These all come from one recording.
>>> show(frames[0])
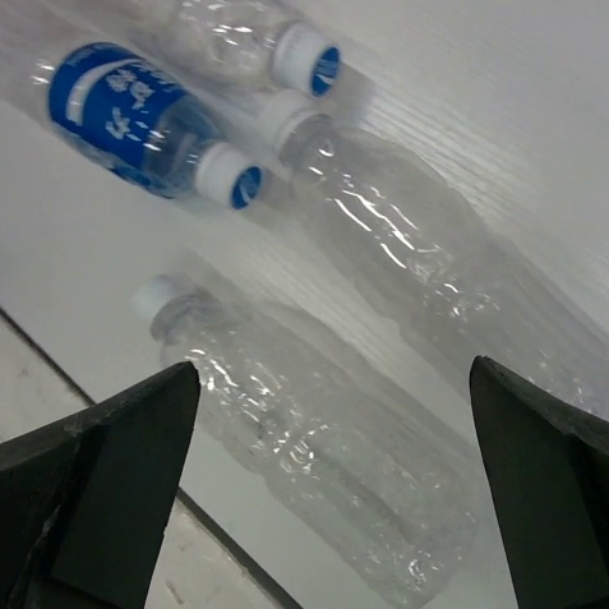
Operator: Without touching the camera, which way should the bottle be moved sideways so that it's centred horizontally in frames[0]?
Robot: right
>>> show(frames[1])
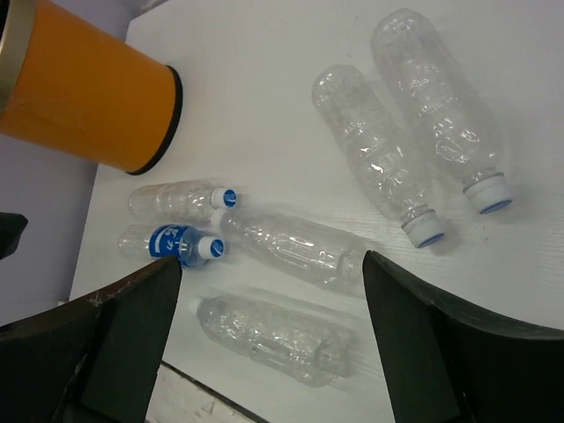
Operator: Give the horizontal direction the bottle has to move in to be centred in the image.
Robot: left
